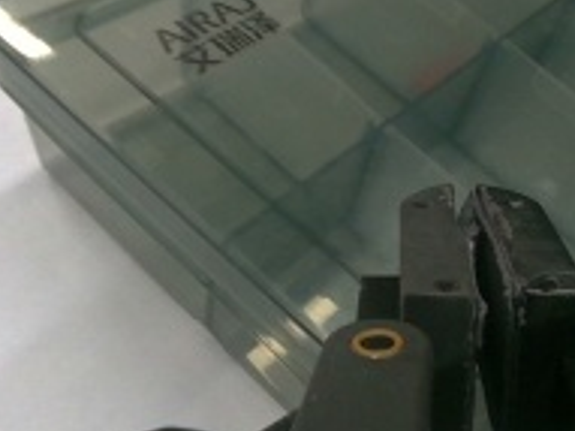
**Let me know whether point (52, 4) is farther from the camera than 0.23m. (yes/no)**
no

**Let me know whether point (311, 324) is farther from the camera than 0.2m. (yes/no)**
no

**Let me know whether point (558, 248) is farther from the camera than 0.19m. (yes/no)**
no

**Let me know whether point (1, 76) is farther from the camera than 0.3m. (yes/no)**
no

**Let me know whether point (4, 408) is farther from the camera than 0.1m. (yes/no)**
yes

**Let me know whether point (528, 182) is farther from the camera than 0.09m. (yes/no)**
yes

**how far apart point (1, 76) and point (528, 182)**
0.133m

